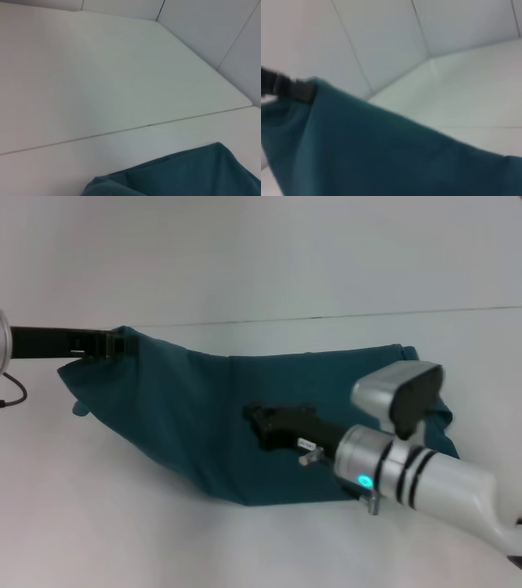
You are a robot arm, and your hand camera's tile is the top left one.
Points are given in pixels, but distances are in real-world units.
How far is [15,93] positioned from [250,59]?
722mm

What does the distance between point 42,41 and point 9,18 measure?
0.13m

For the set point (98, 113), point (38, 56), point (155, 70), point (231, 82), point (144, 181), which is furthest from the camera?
point (231, 82)

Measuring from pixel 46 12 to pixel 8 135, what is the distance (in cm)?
53.0

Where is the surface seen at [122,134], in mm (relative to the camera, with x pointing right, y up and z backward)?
(-11, -69, -493)

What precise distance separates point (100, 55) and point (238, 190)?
0.47 m

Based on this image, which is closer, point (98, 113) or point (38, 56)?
point (98, 113)

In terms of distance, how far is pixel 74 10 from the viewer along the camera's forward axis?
896 mm

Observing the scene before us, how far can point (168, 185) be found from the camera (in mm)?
430

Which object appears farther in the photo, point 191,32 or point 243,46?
point 191,32

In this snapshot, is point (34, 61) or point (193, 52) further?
point (193, 52)

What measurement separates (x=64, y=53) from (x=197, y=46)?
0.55 meters

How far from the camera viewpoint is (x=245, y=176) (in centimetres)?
50.6

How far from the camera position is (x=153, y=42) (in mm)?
920

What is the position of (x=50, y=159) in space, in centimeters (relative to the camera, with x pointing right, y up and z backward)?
(-12.2, -9.4, -39.5)

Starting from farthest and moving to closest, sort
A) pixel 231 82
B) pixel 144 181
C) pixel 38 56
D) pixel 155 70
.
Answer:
pixel 231 82 → pixel 155 70 → pixel 38 56 → pixel 144 181

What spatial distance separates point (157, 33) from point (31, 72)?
1.992ft

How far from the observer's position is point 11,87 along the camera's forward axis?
48.9 centimetres

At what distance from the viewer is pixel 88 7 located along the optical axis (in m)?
0.91

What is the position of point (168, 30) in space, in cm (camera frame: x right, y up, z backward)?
(17.7, 30.1, -108.4)

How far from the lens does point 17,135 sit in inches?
16.05

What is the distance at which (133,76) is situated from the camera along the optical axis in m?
0.68

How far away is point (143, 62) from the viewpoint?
76.7 centimetres
